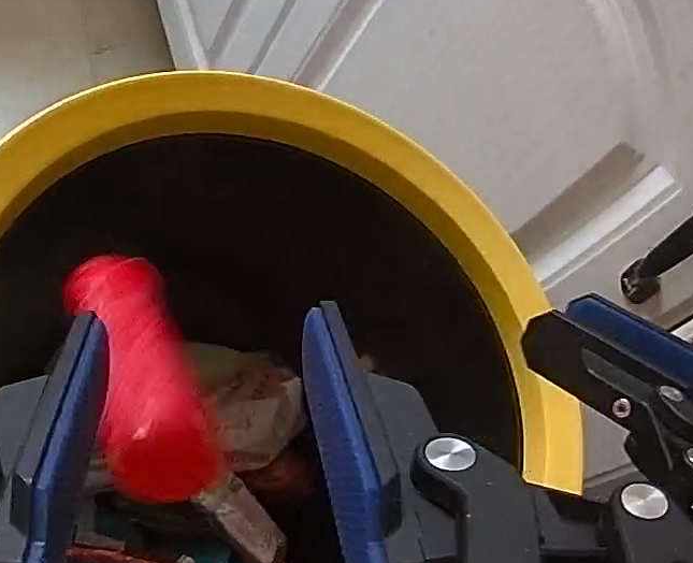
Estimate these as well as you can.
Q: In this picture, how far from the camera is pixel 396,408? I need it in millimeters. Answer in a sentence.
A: Looking through the camera, pixel 396,408 is about 100 millimeters away.
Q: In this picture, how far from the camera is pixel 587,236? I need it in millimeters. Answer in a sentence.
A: Looking through the camera, pixel 587,236 is about 349 millimeters away.
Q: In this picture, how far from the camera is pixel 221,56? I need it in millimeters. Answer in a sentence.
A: Looking through the camera, pixel 221,56 is about 696 millimeters away.
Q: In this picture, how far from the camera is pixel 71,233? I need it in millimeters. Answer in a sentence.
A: Looking through the camera, pixel 71,233 is about 260 millimeters away.
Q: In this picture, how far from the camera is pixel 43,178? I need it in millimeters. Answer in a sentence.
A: Looking through the camera, pixel 43,178 is about 217 millimeters away.
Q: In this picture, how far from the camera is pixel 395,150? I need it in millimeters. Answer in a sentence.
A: Looking through the camera, pixel 395,150 is about 305 millimeters away.
